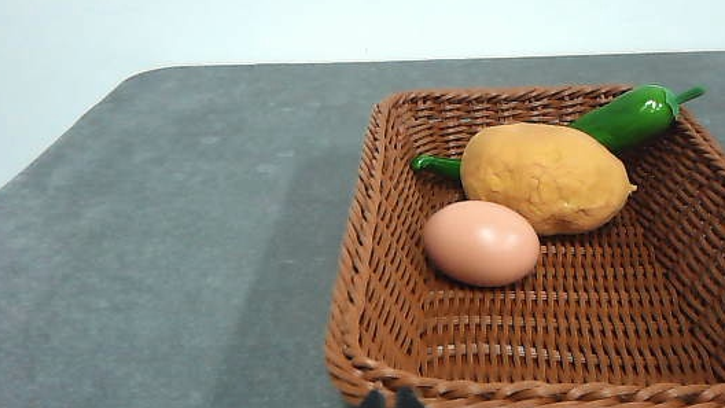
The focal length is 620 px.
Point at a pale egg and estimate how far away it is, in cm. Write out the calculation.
Pixel: (482, 242)
Edge pixels: (423, 236), (540, 251)
Span in the image = sqrt((540 - 423)**2 + (251 - 236)**2) = 118 px
Actual span ~ 5.9 cm
Depth = focal length * actual span / span in the image = 620 * 5.9 / 118 = 31.0 cm
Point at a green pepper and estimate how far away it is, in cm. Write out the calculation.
Pixel: (635, 114)
Edge pixels: (629, 90), (652, 136)
Span in the image = sqrt((652 - 629)**2 + (136 - 90)**2) = 51 px
Actual span ~ 3.1 cm
Depth = focal length * actual span / span in the image = 620 * 3.1 / 51 = 37.7 cm
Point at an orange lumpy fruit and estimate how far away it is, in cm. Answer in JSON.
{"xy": [547, 175], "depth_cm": 32.9}
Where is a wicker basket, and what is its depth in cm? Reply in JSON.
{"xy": [394, 327], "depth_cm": 27.0}
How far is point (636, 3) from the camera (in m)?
0.67
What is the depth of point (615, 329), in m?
0.30
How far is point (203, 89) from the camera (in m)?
0.64
